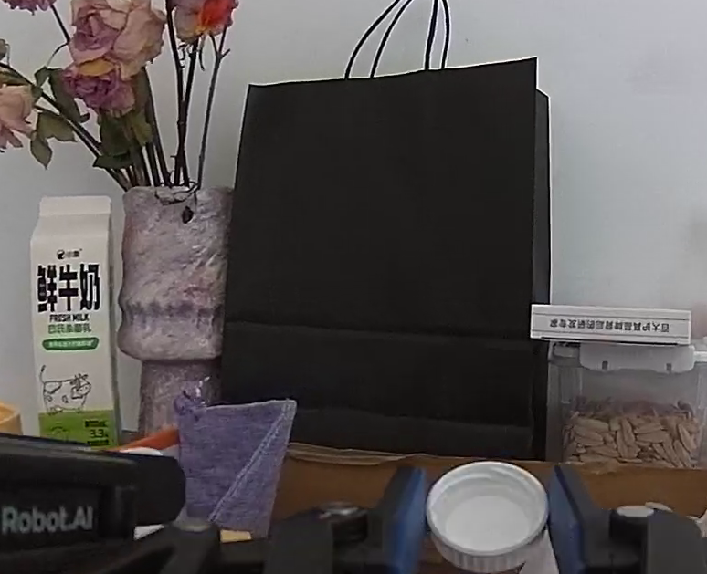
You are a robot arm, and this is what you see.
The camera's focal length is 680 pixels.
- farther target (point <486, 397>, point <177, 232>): point <177, 232>
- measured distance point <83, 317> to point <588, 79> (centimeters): 48.3
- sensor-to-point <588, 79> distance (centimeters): 55.1
